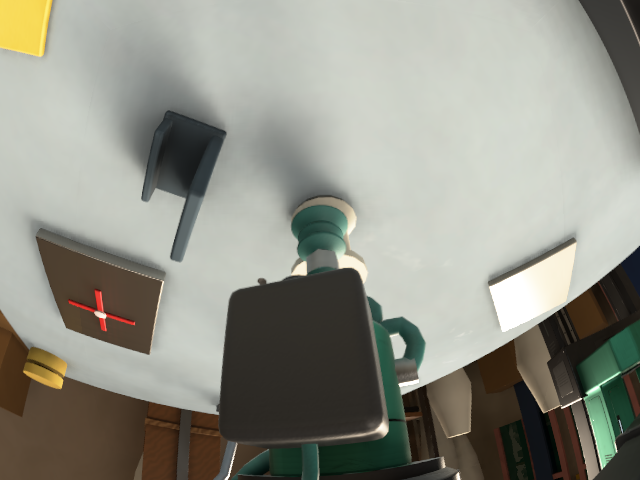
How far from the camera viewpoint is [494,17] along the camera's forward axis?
0.400 ft

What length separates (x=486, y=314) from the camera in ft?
1.250

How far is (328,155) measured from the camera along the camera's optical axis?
0.190 m

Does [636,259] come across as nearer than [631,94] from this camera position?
No

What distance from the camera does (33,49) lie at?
0.102 metres

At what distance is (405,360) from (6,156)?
0.992ft

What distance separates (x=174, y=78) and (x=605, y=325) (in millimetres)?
2992

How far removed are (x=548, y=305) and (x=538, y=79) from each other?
0.368 meters

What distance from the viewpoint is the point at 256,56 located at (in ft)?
0.460

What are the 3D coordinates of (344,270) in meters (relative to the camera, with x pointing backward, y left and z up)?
(-0.066, -0.005, -0.007)

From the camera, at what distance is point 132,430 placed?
158.6cm

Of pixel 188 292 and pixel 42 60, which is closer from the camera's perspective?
pixel 42 60

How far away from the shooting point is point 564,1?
0.105m

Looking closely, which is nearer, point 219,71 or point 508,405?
point 219,71

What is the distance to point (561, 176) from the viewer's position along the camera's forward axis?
0.207m

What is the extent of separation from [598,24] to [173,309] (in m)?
0.454

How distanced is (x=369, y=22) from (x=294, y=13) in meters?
0.038

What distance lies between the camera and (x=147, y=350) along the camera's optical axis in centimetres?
37.8

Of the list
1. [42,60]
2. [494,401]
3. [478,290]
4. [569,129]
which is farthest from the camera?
[494,401]

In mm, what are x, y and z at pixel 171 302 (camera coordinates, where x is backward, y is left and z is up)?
(-306, 161, -68)

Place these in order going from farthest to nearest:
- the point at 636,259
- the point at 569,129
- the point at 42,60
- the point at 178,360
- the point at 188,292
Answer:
the point at 636,259
the point at 178,360
the point at 188,292
the point at 569,129
the point at 42,60

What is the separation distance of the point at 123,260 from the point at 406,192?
250mm

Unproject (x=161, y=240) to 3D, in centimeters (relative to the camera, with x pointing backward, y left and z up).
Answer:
(-23.5, 13.2, 0.0)
